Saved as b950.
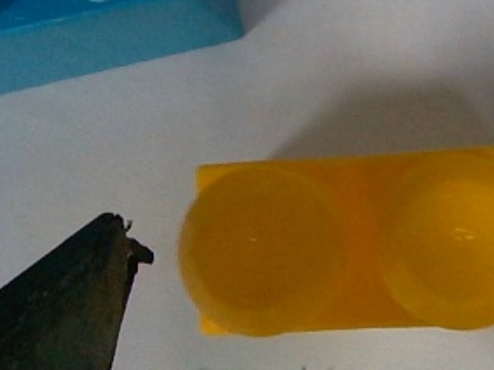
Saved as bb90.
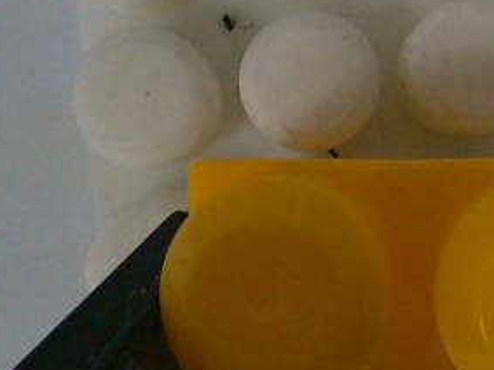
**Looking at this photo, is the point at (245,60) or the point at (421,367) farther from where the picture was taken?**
the point at (245,60)

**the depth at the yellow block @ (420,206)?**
8.9 cm

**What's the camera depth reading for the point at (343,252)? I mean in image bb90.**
7.7 cm

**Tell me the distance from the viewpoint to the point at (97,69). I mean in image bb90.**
13.6 cm

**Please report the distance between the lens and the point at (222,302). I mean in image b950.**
11.1 cm

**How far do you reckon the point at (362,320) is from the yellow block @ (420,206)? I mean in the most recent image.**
2.0 cm

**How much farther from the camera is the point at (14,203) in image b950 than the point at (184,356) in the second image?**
10.7 cm

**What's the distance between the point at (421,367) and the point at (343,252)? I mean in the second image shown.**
2.4 cm

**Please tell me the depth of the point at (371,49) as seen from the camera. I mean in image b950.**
16.7 cm

